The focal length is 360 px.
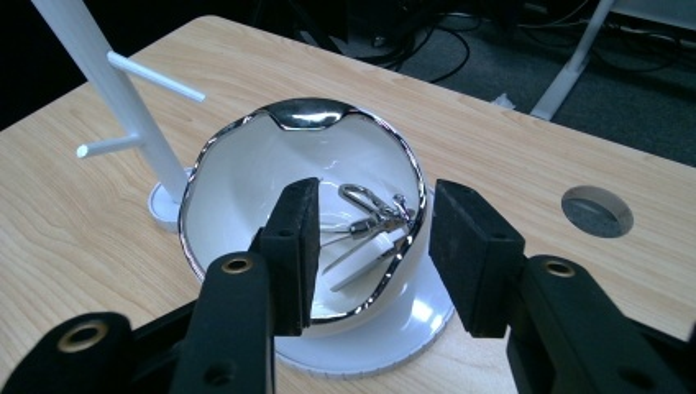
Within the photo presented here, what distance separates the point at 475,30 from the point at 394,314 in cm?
173.2

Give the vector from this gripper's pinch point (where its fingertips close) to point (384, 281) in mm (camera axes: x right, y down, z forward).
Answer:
(8, 32, 51)

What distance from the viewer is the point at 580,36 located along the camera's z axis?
4.935ft

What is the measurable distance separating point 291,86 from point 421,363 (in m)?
0.310

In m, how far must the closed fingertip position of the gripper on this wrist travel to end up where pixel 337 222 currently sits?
0.109

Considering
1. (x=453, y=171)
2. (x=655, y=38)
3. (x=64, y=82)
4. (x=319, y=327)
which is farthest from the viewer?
(x=655, y=38)

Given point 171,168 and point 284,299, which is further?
point 171,168

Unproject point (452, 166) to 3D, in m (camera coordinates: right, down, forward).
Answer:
(0.092, -0.026, 0.312)

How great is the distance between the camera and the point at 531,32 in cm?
159.4

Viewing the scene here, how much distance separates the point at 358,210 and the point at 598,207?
8.53 inches

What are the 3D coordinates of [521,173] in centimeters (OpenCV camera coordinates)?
(14.7, -2.0, 30.2)

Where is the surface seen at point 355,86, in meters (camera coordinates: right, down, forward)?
(0.009, -0.121, 0.392)

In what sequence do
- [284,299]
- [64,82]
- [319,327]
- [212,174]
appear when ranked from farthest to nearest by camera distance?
[64,82], [212,174], [319,327], [284,299]

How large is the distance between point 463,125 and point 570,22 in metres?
1.564

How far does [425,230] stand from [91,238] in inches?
10.83

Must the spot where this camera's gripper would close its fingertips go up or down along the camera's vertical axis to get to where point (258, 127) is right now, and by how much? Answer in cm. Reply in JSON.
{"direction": "up", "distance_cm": 4.7}

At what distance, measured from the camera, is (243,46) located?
1.508 ft

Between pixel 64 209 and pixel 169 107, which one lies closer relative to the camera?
pixel 64 209

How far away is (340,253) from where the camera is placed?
19.9 centimetres

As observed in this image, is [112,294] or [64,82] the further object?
[64,82]

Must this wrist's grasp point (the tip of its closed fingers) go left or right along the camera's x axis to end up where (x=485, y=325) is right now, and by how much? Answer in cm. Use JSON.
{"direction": "right", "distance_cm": 2.2}

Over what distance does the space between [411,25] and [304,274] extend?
64.41 inches

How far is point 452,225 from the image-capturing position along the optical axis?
91mm

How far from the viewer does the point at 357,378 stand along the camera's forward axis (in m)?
0.215

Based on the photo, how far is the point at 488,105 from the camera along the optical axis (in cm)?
35.7

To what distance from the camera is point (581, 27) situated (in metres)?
1.485

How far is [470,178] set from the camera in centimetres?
30.2
